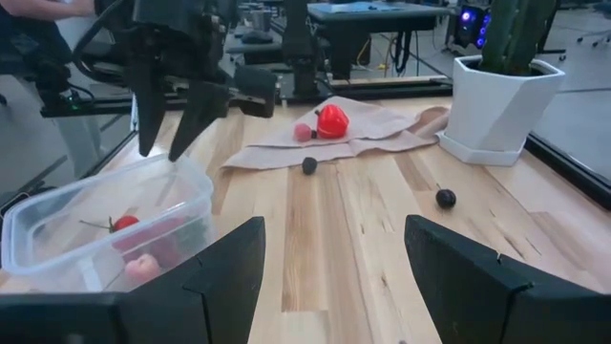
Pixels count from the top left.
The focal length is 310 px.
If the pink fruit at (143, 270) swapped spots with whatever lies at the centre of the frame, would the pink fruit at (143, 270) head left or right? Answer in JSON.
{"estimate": "right"}
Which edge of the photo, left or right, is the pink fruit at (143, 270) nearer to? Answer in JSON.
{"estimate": "left"}
